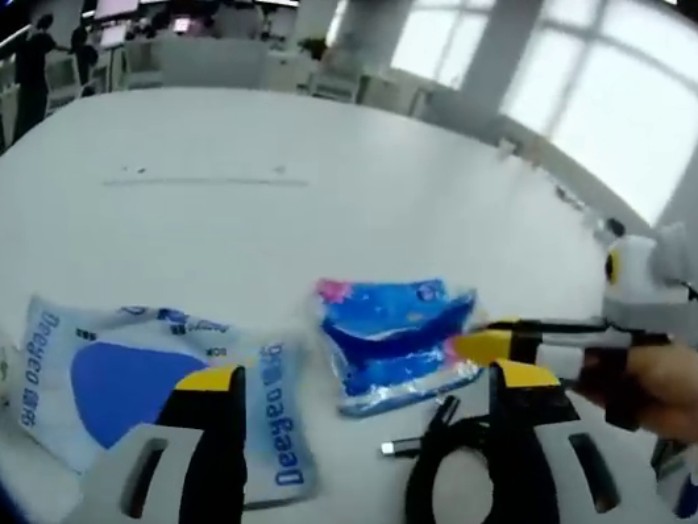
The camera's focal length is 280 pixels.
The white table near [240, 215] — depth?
27.5 cm
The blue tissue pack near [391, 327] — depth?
19.0 cm
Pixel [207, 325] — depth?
16.7 cm
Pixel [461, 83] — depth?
237.2 cm
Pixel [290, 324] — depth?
20.2 cm
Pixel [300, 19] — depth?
352.2 cm
